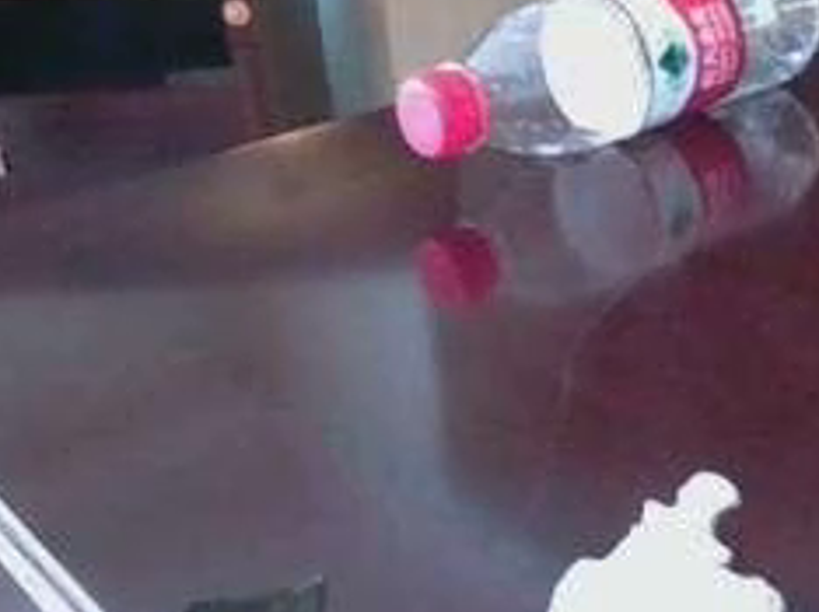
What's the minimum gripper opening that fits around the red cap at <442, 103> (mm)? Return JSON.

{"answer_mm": 33}

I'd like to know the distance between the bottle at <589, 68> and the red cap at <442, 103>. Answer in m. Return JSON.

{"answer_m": 0.072}

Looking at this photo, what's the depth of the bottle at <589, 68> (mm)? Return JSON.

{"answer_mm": 537}

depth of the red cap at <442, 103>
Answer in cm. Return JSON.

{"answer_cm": 49.2}

